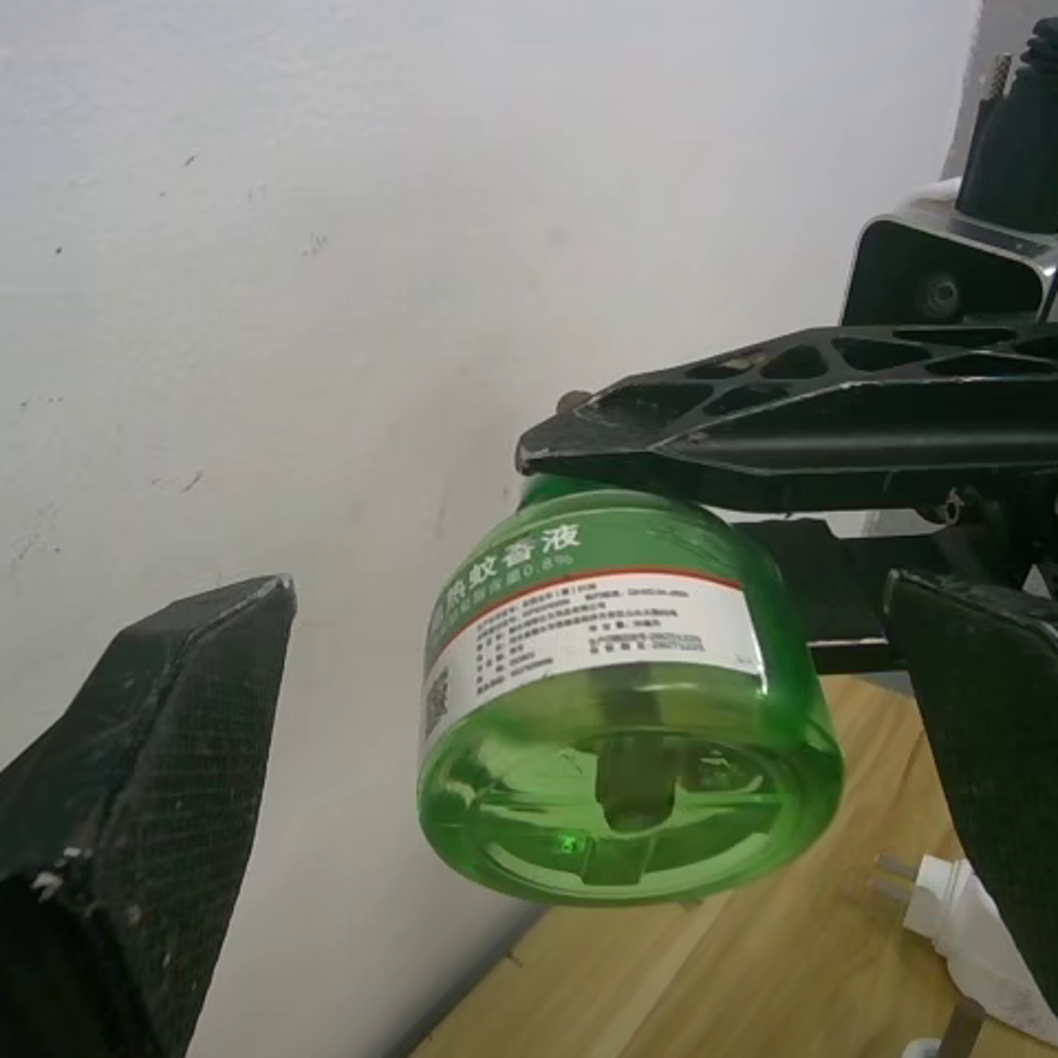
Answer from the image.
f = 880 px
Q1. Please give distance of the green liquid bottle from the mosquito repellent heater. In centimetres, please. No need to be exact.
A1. 29 cm

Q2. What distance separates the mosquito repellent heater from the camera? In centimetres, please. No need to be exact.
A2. 30 cm

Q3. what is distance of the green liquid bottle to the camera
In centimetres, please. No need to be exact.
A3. 8 cm

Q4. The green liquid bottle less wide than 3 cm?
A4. no

